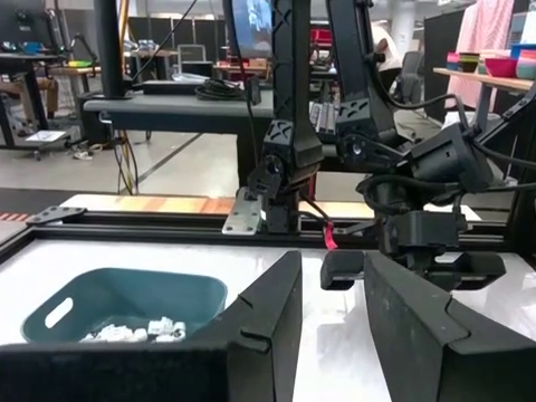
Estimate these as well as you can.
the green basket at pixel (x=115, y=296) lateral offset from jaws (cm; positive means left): 19.8
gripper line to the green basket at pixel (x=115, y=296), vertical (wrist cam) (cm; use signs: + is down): 15.6
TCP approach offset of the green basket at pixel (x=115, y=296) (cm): 21.2
